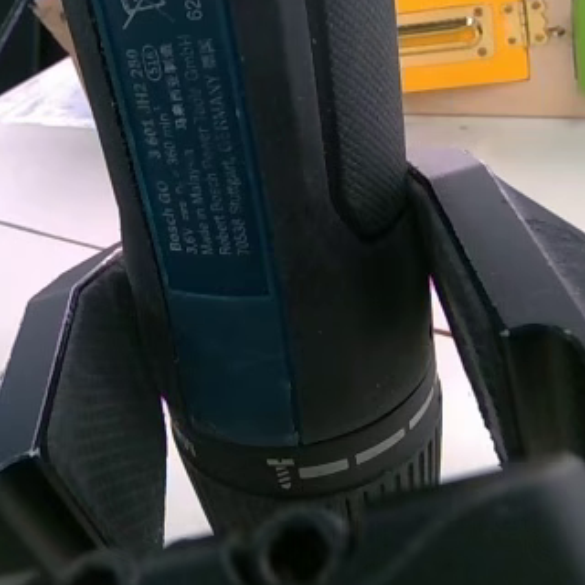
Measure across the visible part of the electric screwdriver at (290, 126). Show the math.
True span ≈ 3.1 cm
Opposite edges: (102, 147), (400, 114)
Span in the image = √((400 − 102)² + (147 − 114)²) = 300 px
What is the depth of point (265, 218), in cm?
6.9
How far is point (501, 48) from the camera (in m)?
0.387
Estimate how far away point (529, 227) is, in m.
0.067
